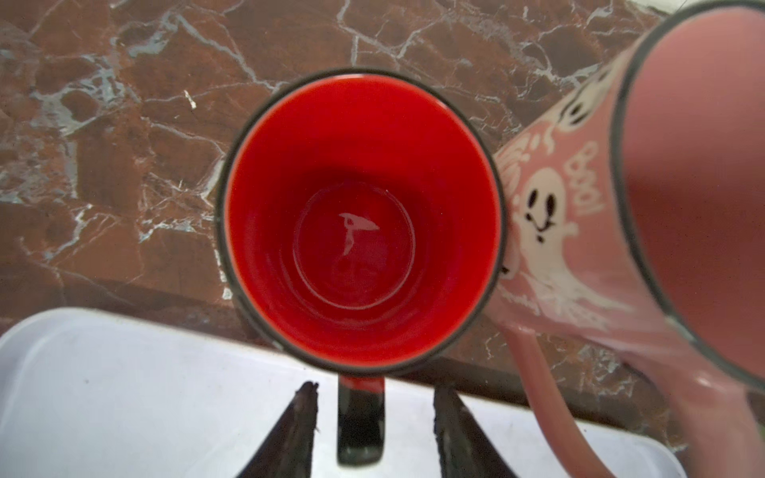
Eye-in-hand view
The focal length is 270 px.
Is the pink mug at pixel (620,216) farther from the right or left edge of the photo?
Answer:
left
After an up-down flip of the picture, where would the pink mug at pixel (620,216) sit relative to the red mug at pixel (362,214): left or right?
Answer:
right
